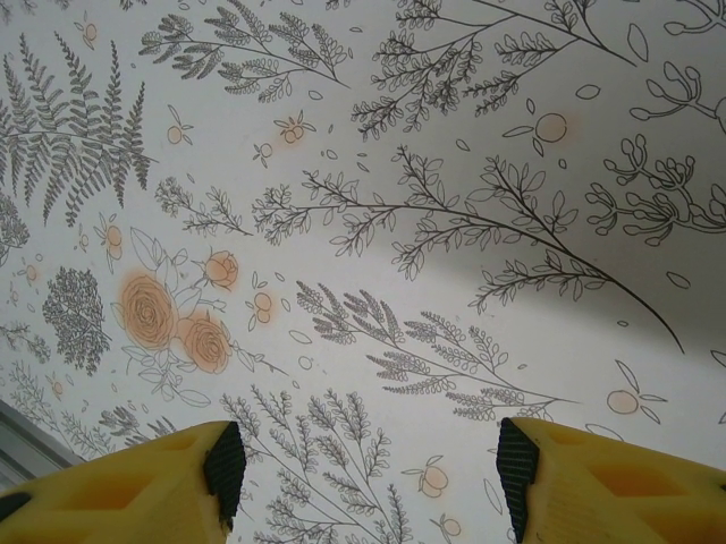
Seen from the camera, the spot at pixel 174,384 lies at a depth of twenty-three centimetres.
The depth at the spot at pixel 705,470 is seven centimetres.
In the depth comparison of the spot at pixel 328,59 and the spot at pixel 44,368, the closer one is the spot at pixel 328,59.
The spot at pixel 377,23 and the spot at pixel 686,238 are twelve centimetres apart.
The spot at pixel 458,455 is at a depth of seventeen centimetres.
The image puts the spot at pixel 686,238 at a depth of thirteen centimetres.
